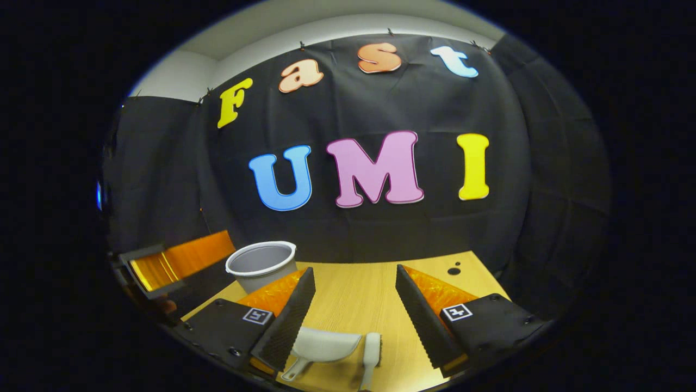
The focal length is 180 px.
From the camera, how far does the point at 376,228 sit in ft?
1.798

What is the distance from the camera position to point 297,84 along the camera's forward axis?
0.431 m

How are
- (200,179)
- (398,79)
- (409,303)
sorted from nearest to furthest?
(409,303) < (398,79) < (200,179)

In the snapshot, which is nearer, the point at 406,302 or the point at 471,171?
the point at 406,302

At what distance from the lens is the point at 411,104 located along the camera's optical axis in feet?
1.349

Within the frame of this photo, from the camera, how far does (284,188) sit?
1.836ft

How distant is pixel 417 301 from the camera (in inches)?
3.28

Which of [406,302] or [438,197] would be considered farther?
[438,197]

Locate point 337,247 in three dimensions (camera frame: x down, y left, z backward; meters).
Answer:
(0.189, 0.039, -0.594)

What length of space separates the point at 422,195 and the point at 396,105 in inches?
12.34

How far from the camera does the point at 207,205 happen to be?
602 millimetres

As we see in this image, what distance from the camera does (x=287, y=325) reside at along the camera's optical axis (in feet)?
0.212

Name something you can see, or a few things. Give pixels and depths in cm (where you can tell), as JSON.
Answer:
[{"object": "dustpan", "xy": [325, 345]}, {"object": "wooden worktop", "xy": [353, 297], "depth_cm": 41.3}, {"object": "garbage bin", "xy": [261, 264]}]

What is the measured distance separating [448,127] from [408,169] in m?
0.199

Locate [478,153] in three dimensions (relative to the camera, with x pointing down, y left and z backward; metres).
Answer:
(-0.165, -0.400, -0.413)

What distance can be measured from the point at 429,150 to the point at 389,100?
201 millimetres

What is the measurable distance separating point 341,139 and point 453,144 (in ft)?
1.098

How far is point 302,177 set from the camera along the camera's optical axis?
20.99 inches
